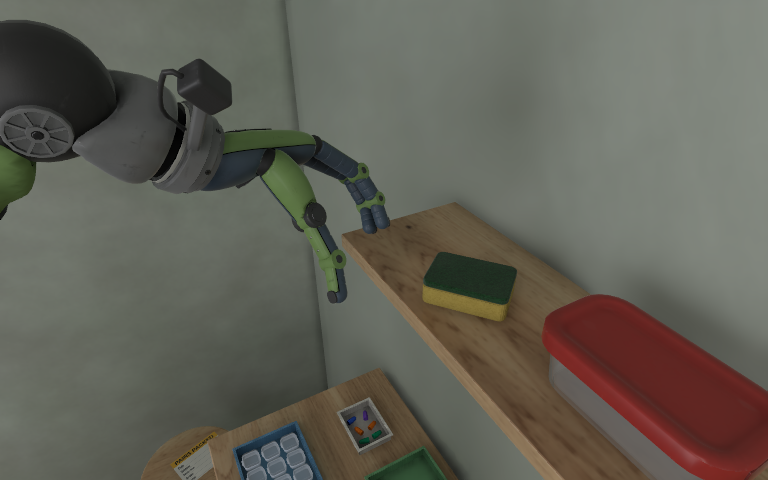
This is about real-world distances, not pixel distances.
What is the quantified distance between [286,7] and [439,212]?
0.81m

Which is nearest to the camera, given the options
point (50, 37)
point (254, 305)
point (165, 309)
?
point (50, 37)

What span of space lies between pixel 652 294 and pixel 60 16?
121.2 centimetres

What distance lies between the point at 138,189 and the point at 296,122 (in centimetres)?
46.3

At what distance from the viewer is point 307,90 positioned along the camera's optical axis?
1213 millimetres

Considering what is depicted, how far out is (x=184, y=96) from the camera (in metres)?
0.25

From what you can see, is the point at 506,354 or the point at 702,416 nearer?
the point at 702,416

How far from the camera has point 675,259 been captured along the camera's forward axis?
44.0 centimetres

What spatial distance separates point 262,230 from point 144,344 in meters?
0.51

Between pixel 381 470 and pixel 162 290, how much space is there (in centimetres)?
84.9

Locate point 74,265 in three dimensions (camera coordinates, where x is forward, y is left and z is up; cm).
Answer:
(123.7, 82.5, -6.8)

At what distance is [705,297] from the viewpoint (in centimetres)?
42.4

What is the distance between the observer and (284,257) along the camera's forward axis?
5.083 feet

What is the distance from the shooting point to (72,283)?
1256mm

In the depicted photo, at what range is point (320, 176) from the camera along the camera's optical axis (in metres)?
1.31

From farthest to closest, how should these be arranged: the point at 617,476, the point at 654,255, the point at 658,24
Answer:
1. the point at 654,255
2. the point at 658,24
3. the point at 617,476

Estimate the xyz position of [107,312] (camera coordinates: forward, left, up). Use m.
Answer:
(1.342, 0.800, -0.210)

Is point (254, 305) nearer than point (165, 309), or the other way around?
point (165, 309)

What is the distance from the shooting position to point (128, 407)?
152.9 centimetres

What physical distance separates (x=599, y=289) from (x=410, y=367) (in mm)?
642

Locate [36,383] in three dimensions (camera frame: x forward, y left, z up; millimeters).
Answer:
(1339, 1003, -414)

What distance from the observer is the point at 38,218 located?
1.14 m
